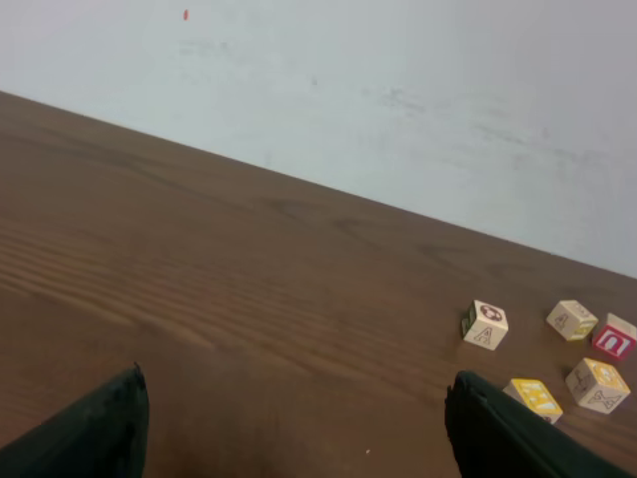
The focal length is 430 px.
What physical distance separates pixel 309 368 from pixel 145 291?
5.68 inches

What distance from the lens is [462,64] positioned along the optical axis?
528 millimetres

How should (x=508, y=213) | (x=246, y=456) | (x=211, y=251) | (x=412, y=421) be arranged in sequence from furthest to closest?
(x=508, y=213) → (x=211, y=251) → (x=412, y=421) → (x=246, y=456)

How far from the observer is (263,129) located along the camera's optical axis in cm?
58.1

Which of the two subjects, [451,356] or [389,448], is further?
[451,356]

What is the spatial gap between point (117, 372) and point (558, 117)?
56.7 cm

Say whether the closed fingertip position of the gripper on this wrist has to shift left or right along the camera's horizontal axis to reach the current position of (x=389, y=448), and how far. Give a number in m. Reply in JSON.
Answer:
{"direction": "right", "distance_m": 0.053}

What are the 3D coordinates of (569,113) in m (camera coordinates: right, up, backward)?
(0.314, 0.157, -0.551)

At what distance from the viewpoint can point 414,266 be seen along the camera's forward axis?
1.650 feet

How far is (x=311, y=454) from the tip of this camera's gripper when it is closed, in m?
0.20

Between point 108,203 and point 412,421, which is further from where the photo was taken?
point 108,203

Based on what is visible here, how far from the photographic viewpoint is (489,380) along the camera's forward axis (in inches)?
14.77

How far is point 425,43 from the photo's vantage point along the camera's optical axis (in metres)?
0.52

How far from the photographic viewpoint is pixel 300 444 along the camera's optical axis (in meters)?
0.27

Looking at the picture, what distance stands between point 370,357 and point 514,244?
380 mm

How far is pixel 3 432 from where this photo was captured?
0.22 m

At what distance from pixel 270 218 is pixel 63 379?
283mm

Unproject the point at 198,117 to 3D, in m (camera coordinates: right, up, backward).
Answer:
(-0.163, 0.165, -0.577)

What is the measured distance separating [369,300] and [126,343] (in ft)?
0.73

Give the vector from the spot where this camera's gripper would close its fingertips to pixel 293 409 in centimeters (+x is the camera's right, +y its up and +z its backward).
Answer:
(-1.2, -8.1, -19.6)

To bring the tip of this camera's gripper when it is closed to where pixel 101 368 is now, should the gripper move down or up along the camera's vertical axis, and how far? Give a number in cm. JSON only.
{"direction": "down", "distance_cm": 5.0}

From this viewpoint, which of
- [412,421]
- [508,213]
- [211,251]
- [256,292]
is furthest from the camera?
[508,213]

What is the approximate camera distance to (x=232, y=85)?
1.817 ft

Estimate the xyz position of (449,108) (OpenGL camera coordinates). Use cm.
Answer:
(16.5, 16.6, -55.4)

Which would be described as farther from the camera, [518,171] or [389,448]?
[518,171]

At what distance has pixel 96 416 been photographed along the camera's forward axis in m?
0.07

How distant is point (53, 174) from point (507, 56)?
0.53 metres
